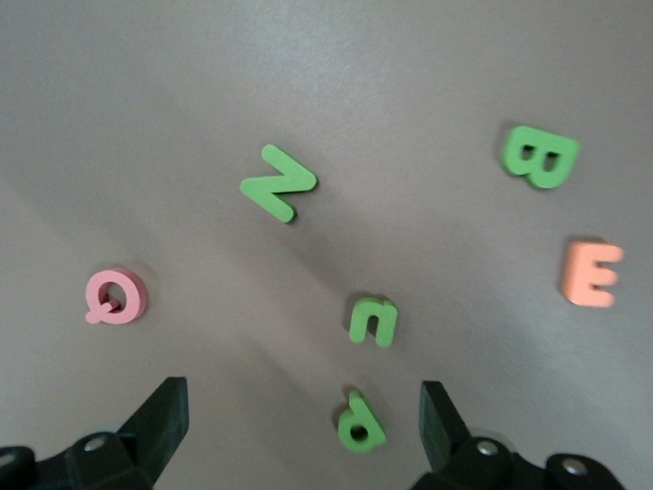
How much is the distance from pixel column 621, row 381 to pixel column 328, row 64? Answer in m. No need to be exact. 0.23
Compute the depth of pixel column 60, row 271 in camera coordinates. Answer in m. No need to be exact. 0.23
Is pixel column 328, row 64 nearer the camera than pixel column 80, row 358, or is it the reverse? pixel column 328, row 64
